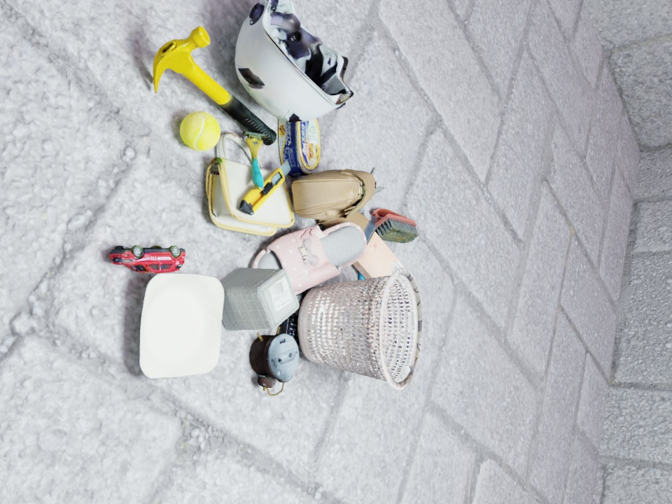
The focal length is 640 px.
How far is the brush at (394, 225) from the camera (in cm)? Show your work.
Opposite edges: (371, 218), (416, 237)
True size parallel to the image plane ≈ 11.4 cm
Apparent size = √((416 - 371)² + (237 - 218)²) = 49 px
Depth = focal length × true size / apparent size = 640 × 11.4 / 49 = 148.9 cm
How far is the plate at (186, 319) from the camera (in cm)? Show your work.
Opposite edges: (181, 273), (181, 377)
True size parallel to the image plane ≈ 16.4 cm
Apparent size = 377 - 273 = 104 px
Depth = focal length × true size / apparent size = 640 × 16.4 / 104 = 100.9 cm
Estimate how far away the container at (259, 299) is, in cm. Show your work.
Opposite edges: (224, 299), (298, 300)
True size parallel to the image plane ≈ 12.8 cm
Apparent size = √((298 - 224)² + (300 - 299)²) = 74 px
Depth = focal length × true size / apparent size = 640 × 12.8 / 74 = 110.7 cm
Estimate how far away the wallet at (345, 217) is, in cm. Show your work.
Opposite edges: (320, 226), (362, 206)
True size parallel to the image plane ≈ 9.7 cm
Apparent size = √((362 - 320)² + (226 - 206)²) = 47 px
Depth = focal length × true size / apparent size = 640 × 9.7 / 47 = 132.1 cm
